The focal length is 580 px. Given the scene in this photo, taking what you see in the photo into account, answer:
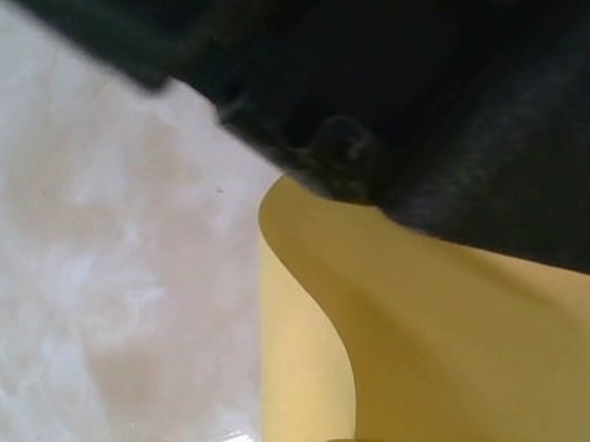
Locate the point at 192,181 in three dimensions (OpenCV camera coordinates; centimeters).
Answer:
(-2.8, -1.1, 16.8)

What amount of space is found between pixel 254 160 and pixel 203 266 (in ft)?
0.10

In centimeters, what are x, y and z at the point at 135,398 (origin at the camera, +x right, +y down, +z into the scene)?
(-4.3, 4.9, 16.0)

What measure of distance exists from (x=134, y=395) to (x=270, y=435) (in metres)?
0.04

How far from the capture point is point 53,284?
187 millimetres

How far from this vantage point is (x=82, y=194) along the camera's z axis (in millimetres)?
189

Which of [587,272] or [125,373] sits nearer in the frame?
[587,272]

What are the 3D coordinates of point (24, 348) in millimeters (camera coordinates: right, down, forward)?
(-84, 40, 187)

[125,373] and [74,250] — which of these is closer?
[125,373]

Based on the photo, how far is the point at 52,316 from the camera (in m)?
0.18

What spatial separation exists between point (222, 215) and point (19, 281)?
8.1 cm

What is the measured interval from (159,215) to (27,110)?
0.257 feet

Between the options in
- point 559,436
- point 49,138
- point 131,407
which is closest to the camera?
point 559,436

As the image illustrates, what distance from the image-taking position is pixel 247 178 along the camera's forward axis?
158 mm

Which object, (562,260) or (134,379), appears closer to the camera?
(562,260)

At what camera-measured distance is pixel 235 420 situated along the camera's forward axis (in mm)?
143

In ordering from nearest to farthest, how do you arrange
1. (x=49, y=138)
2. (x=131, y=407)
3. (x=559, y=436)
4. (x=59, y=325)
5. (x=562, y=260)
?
(x=562, y=260) → (x=559, y=436) → (x=131, y=407) → (x=59, y=325) → (x=49, y=138)

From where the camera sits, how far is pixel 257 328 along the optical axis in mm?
145

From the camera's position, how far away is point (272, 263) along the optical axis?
0.14m

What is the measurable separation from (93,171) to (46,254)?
0.101 feet

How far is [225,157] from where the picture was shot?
164 mm

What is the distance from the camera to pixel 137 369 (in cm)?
16.2

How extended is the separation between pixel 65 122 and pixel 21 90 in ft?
0.10
